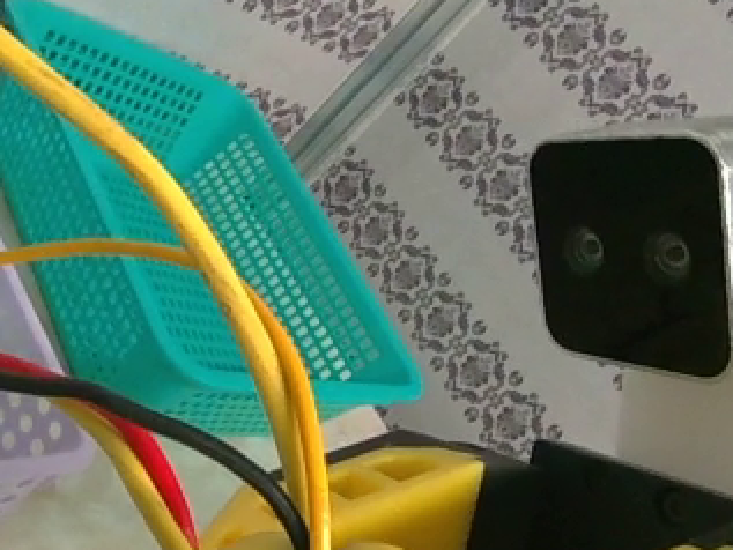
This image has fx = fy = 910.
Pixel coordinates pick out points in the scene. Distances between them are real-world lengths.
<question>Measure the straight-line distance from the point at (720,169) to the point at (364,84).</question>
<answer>81.1 centimetres.</answer>
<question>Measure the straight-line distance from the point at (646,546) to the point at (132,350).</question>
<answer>39.5 centimetres.</answer>
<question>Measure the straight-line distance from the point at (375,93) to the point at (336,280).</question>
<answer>27.9 centimetres.</answer>
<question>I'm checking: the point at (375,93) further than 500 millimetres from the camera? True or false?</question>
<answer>True.</answer>
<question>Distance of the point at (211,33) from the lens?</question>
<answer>78.3 centimetres.</answer>
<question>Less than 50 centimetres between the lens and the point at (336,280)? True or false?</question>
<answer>False.</answer>
